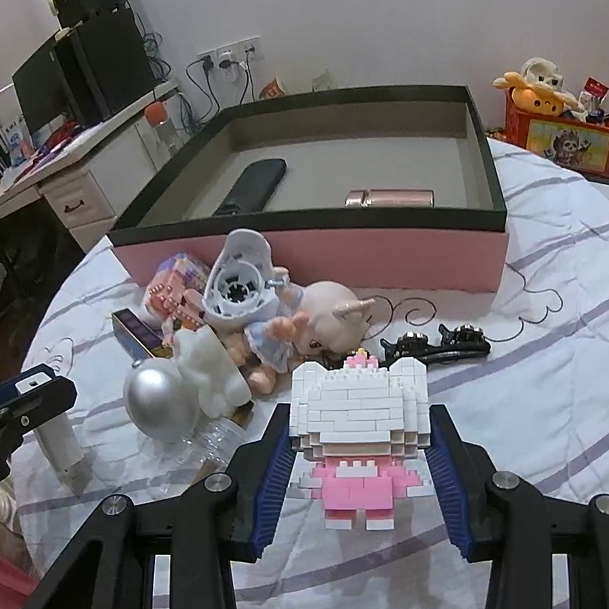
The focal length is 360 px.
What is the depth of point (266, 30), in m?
0.831
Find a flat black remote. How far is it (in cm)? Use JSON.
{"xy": [252, 185], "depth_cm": 29.5}
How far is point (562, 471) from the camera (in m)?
0.140
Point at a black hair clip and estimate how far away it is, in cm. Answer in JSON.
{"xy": [433, 352], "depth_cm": 18.4}
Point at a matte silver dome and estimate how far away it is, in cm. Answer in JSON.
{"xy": [159, 403], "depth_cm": 15.9}
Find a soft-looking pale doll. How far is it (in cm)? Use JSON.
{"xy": [306, 321], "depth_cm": 17.5}
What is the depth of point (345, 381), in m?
0.107
